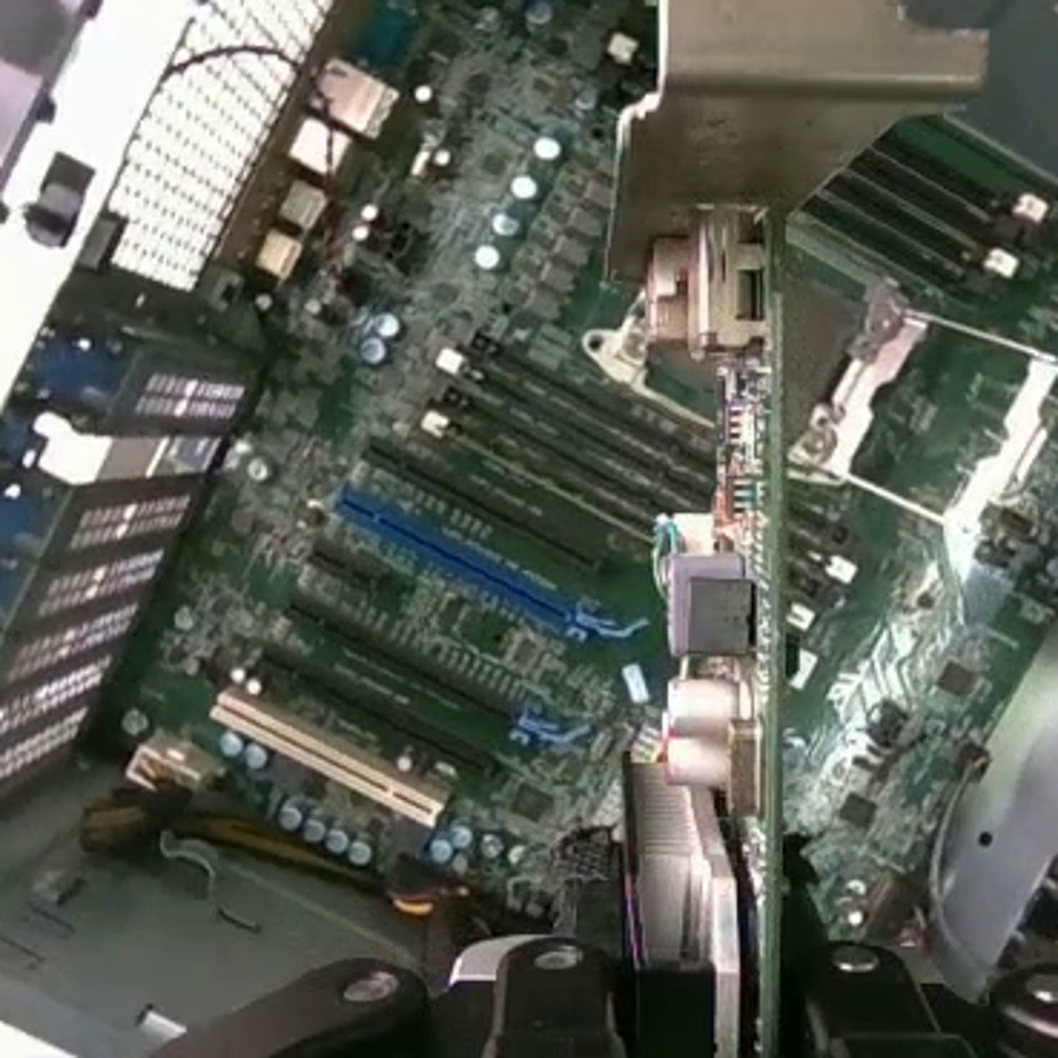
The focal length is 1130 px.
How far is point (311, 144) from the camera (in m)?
0.35
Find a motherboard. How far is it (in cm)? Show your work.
Position in the image: (402, 635)
Endpoints: (265, 292), (1022, 676)
Apparent span = sqrt((1022 - 265)^2 + (676 - 292)^2) = 849 px
Real span ≈ 29.5 cm
Distance from the camera = focal length * real span / apparent span = 1130 * 29.5 / 849 = 39.3 cm
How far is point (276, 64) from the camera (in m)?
0.32
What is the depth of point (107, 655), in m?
0.38
